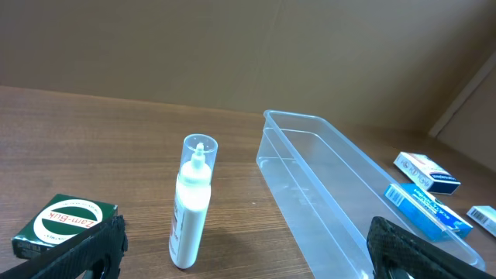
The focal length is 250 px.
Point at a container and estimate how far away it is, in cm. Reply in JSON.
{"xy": [339, 181], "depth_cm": 43.3}
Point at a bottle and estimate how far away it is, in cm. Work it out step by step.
Location: (191, 198)
Edge pixels: (174, 199), (209, 204)
Size in the image = sqrt((209 - 174)^2 + (204 - 199)^2) = 35 px
Actual size: about 3.0 cm
Depth = focal length * actual size / size in the image = 250 * 3.0 / 35 = 21.4 cm
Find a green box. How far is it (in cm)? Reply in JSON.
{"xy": [71, 214], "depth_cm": 25.3}
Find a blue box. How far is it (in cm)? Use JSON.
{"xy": [429, 214], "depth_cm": 29.3}
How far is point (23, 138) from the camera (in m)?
0.369
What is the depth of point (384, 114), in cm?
83.5
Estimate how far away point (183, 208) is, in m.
0.216
